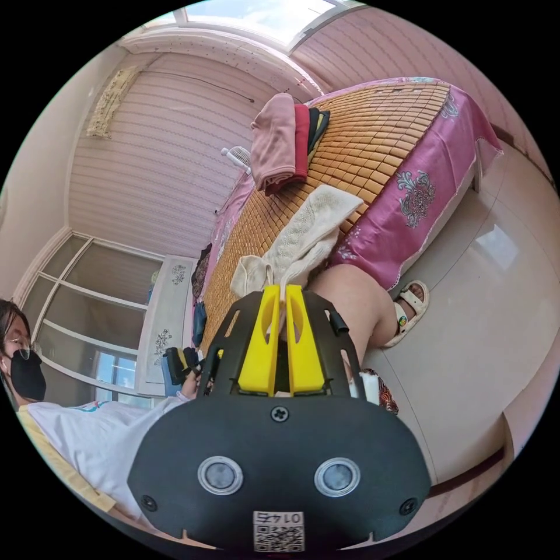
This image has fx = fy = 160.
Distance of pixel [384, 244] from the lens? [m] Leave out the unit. 0.28
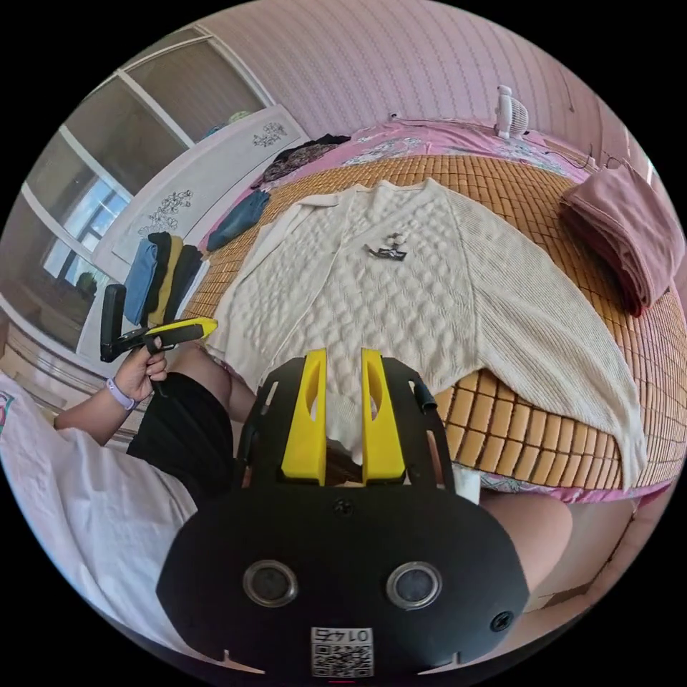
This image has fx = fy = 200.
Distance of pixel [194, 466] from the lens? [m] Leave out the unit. 0.24
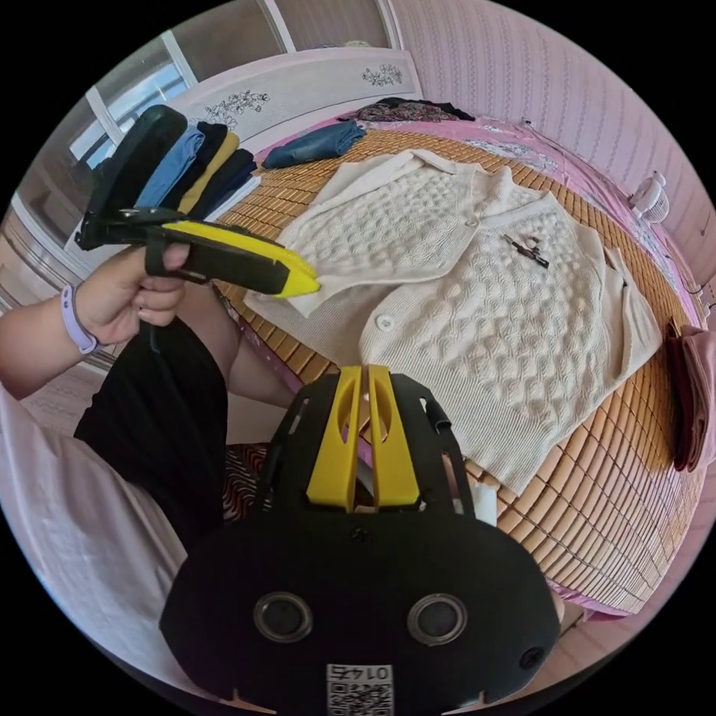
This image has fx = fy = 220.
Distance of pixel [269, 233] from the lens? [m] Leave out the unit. 0.34
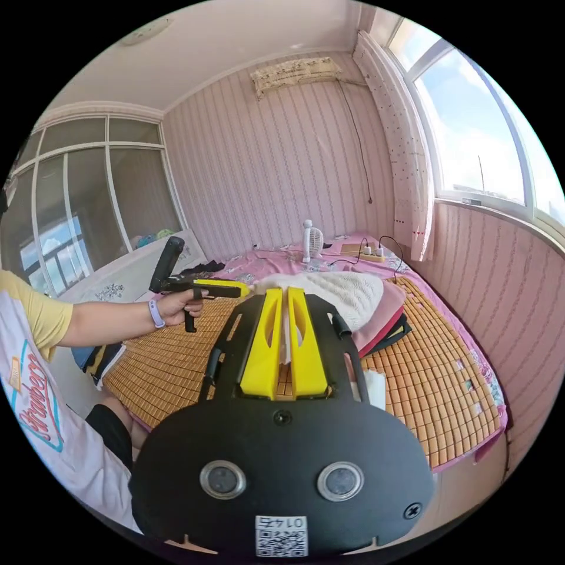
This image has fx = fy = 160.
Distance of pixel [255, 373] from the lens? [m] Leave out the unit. 0.06
